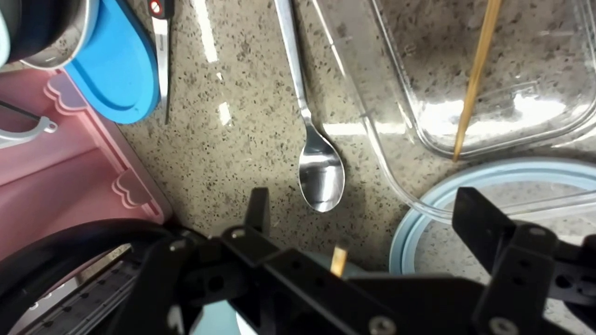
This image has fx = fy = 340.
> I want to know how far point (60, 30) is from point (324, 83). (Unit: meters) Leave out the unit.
0.227
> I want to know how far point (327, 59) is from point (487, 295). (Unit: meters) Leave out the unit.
0.196
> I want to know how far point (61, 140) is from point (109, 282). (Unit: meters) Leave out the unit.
0.147
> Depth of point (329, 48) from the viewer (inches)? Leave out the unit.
9.3
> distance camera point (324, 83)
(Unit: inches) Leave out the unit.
9.8
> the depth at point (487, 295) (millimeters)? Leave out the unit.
78
